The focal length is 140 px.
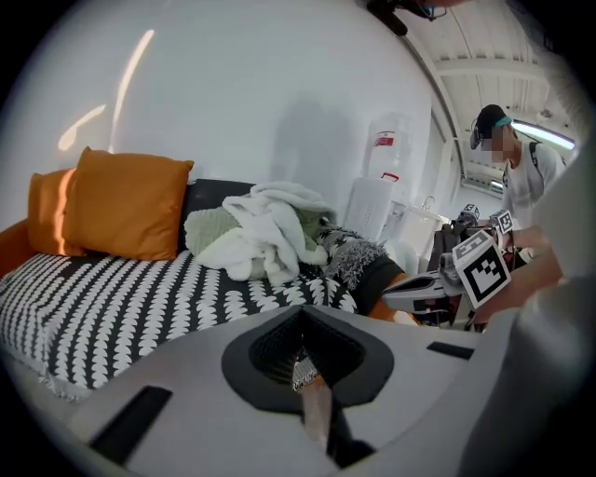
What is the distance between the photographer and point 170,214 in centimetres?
39.3

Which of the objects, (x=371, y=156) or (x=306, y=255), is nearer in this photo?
(x=306, y=255)

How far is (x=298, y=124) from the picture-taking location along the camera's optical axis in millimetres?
609

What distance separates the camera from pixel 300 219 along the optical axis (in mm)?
459

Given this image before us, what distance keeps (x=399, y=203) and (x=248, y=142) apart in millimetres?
889

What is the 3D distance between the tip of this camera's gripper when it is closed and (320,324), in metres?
0.029

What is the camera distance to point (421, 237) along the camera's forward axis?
1.262 metres

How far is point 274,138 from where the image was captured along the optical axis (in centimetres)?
59.6

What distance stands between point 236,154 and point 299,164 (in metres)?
0.324

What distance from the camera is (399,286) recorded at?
0.211m

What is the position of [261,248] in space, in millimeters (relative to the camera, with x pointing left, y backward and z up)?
(109, -405, -27)

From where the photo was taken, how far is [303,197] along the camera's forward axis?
18.56 inches

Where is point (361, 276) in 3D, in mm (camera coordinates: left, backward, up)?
(-159, -331, -93)

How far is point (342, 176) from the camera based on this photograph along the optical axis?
83.8cm

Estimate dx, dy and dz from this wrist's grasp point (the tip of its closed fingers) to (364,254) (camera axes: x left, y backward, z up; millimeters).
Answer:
(-162, -231, 13)

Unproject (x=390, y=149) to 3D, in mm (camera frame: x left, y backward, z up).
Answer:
(-555, -674, 541)

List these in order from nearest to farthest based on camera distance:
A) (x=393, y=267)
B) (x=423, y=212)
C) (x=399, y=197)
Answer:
(x=393, y=267) → (x=399, y=197) → (x=423, y=212)

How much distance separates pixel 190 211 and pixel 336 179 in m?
0.806

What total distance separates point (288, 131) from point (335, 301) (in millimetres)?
761

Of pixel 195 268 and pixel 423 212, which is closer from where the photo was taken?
pixel 195 268

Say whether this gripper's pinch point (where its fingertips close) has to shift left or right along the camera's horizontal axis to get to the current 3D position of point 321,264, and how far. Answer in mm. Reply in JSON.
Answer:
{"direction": "right", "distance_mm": 65}

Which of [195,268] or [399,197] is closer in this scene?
[195,268]

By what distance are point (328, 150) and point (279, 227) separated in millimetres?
624

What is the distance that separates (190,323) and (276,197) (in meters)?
0.405

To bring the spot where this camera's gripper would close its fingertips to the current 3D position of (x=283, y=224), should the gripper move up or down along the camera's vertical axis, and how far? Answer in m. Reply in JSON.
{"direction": "up", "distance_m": 0.098}

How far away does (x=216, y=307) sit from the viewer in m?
0.283

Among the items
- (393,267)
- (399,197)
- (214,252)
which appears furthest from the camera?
(399,197)
